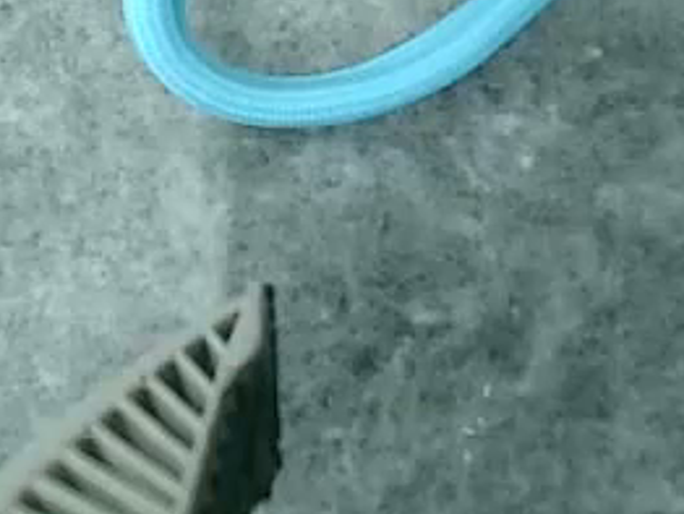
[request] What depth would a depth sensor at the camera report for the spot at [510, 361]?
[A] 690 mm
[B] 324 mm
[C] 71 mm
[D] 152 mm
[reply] D
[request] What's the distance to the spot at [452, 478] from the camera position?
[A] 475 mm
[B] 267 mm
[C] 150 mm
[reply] C
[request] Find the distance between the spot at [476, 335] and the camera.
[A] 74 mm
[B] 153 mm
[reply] B
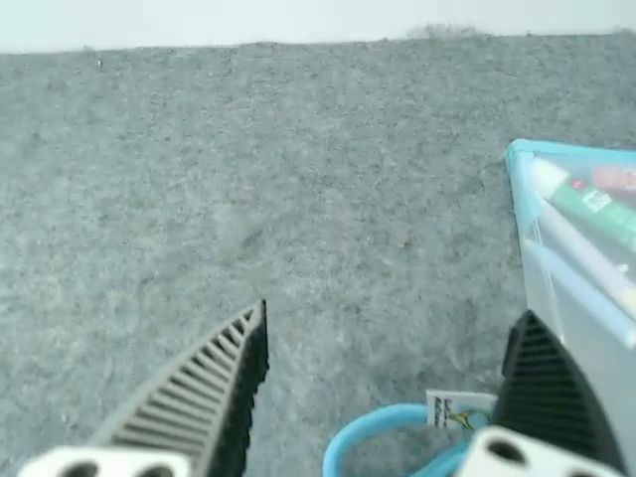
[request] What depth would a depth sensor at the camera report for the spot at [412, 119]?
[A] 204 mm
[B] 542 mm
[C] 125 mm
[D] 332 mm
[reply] D
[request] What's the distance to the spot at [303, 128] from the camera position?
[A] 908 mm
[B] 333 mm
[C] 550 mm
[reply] B
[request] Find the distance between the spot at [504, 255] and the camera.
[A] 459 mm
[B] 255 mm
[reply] B
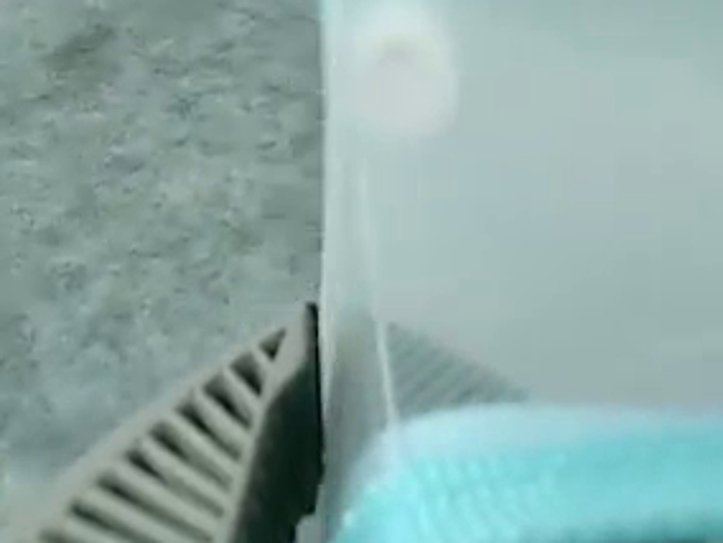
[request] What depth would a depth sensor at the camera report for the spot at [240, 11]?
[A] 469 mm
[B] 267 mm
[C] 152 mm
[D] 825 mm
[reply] B
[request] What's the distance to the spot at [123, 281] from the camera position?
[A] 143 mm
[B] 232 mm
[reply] B
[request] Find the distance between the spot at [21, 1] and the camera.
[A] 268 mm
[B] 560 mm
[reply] A
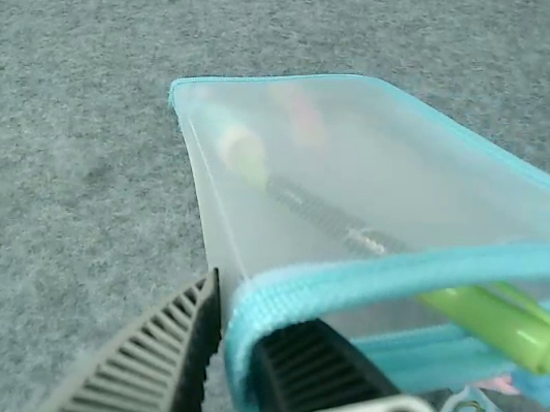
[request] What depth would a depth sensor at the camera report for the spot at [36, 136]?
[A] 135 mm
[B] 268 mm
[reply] B
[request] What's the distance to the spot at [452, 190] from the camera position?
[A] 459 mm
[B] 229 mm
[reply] B
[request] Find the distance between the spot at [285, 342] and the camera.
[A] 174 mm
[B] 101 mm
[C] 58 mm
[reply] B
